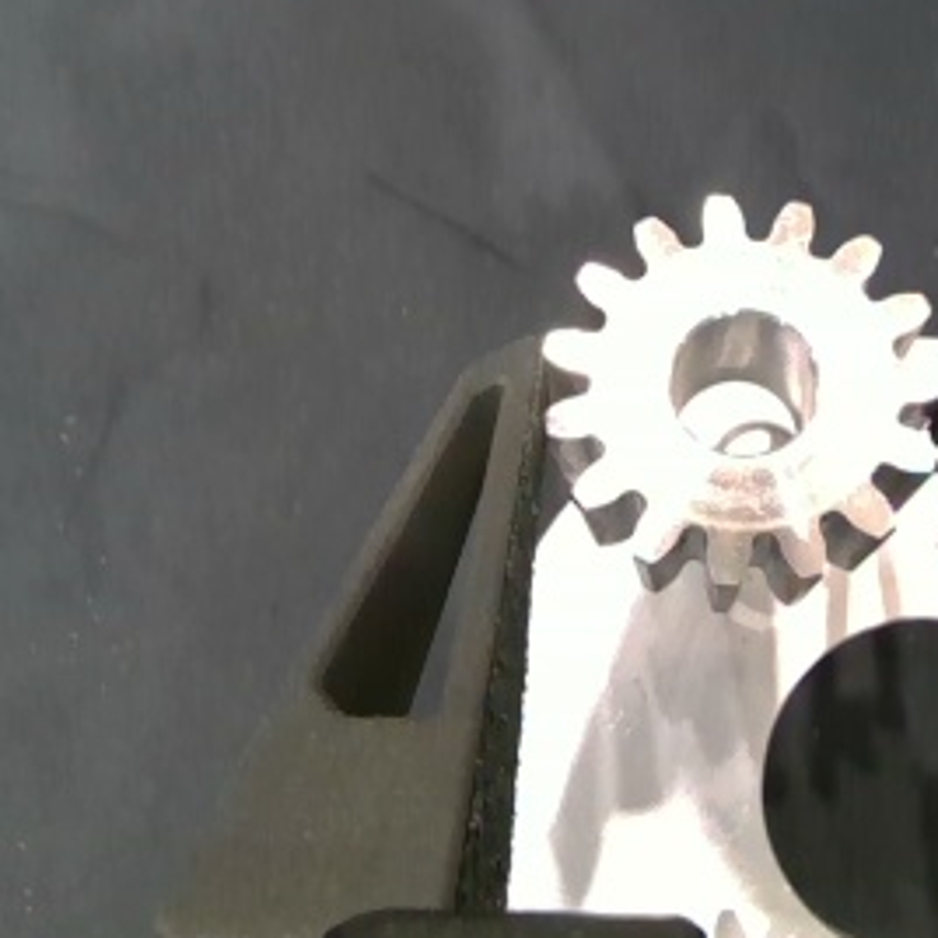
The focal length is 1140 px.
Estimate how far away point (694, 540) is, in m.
0.111
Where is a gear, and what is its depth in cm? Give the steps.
Pixel: (726, 481)
Edge pixels: (642, 275), (869, 551)
Size in pixels = sqrt((869 - 642)**2 + (551 - 275)**2) = 357 px
Physical size ~ 3.5 cm
Distance from the camera = focal length * physical size / size in pixels = 1140 * 3.5 / 357 = 11.2 cm
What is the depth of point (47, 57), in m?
0.186
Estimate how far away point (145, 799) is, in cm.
16.9
